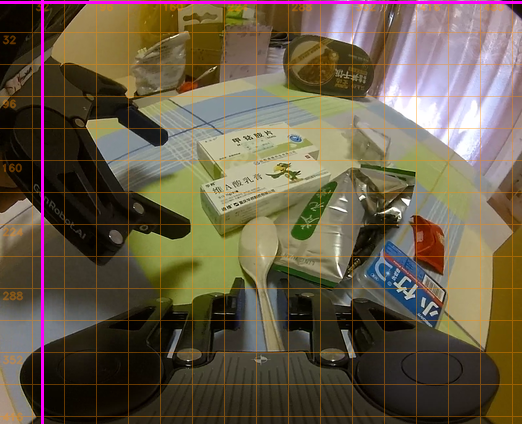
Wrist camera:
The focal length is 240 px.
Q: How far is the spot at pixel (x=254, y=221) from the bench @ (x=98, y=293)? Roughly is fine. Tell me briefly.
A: 0.14 m
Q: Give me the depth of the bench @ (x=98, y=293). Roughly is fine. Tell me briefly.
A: The camera is 0.15 m from the bench @ (x=98, y=293).
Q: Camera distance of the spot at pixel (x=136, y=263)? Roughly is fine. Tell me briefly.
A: It's 0.18 m away.
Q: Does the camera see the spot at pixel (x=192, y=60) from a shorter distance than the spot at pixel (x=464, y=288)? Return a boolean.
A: false
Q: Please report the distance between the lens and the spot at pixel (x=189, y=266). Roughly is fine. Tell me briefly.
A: It's 0.18 m away.
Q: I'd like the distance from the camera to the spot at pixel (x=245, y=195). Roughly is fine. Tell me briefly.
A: Roughly 0.20 m from the viewpoint.
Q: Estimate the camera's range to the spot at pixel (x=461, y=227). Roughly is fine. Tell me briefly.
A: 0.26 m from the camera.
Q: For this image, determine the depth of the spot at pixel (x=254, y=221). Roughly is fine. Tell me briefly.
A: About 0.20 m.
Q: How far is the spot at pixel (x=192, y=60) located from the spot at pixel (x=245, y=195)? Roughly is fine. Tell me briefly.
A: About 1.11 m, straight-line.
